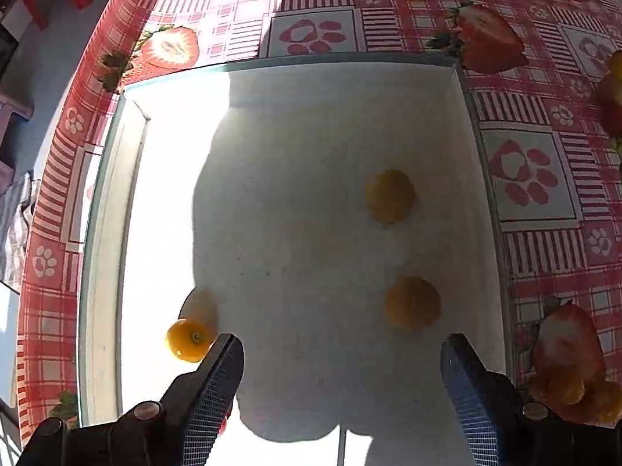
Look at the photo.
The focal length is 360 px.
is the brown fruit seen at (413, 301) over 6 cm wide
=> no
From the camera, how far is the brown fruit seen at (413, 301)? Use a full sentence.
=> As far as I can tell, the brown fruit seen at (413, 301) is 15.9 cm from the camera.
